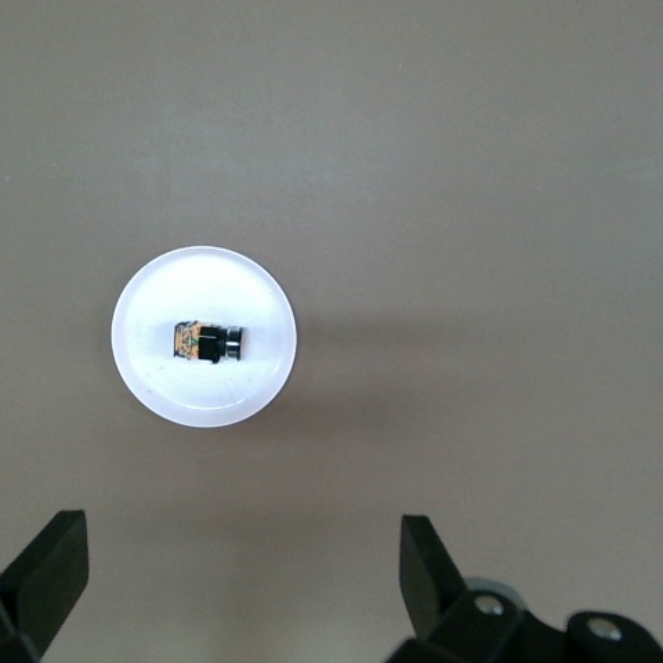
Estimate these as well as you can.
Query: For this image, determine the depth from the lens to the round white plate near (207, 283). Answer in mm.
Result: 535
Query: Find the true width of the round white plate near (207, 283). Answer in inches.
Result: 7.3
